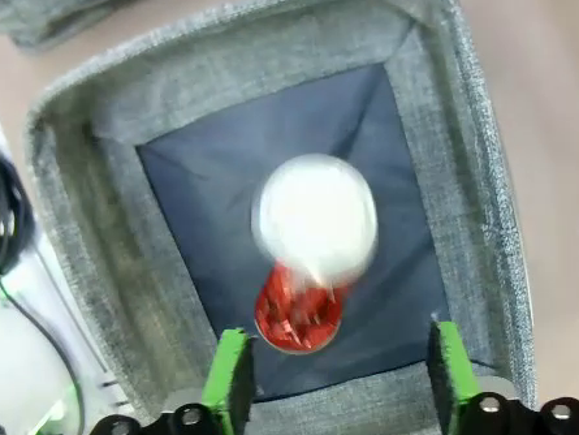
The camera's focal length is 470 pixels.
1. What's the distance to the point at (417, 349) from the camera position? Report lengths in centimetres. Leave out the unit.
31.0
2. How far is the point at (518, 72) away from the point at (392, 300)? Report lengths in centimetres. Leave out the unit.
17.0
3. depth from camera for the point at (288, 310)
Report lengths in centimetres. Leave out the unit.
24.4
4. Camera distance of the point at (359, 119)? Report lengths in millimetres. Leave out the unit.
275
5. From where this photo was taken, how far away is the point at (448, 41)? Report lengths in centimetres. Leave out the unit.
20.2
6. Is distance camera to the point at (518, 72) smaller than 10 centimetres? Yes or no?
no
